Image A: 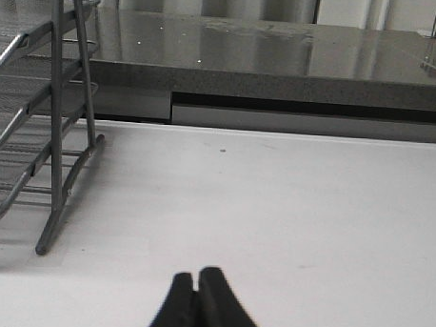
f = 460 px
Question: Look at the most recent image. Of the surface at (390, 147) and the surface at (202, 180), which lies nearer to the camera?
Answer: the surface at (202, 180)

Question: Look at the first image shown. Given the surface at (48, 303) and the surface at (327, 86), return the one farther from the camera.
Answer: the surface at (327, 86)

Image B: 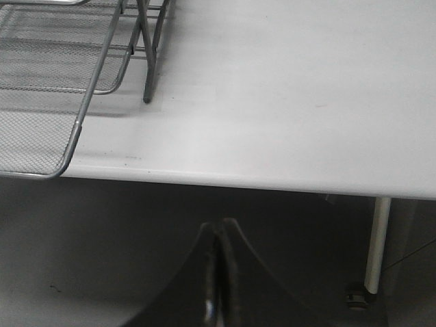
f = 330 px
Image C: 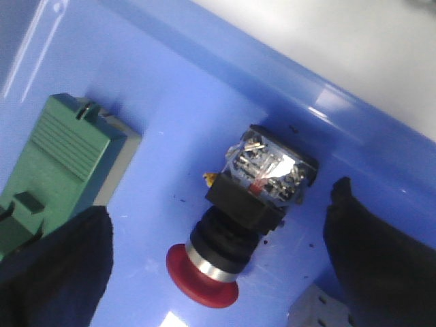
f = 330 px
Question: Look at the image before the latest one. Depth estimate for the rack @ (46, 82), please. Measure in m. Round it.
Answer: ~0.45m

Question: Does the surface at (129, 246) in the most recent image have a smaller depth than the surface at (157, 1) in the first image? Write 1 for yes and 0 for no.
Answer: 1

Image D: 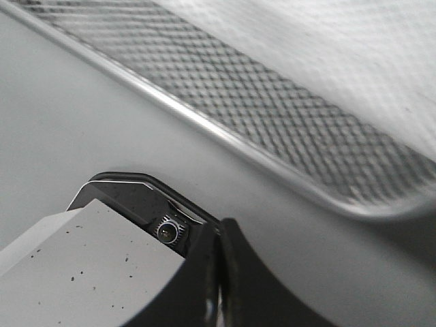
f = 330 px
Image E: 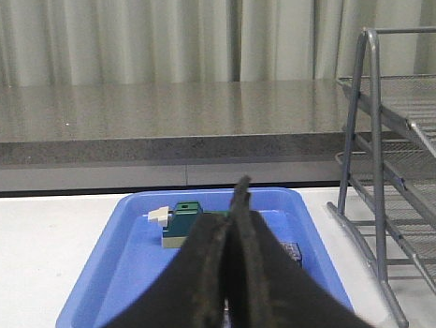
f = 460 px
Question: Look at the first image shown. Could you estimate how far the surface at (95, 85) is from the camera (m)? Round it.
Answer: ~0.67m

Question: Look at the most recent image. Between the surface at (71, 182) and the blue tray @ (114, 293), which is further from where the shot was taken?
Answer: the surface at (71, 182)

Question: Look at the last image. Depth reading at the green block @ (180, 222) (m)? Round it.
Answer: ~0.56m

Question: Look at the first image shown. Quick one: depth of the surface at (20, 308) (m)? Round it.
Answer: ~0.36m

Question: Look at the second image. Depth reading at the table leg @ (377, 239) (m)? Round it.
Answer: ~0.88m

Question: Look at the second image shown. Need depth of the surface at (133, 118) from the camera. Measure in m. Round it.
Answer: ~0.47m

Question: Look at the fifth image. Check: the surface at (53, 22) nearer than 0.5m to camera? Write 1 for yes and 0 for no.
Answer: 0

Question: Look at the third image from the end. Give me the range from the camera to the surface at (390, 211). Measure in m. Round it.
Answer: ~0.14m

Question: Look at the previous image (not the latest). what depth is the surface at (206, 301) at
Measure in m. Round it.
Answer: ~0.07m

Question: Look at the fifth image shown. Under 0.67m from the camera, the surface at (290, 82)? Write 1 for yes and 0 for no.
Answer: 0

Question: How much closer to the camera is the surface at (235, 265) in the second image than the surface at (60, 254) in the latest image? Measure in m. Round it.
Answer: 0.49m

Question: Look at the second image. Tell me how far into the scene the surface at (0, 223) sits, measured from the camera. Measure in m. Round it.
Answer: ~1.05m

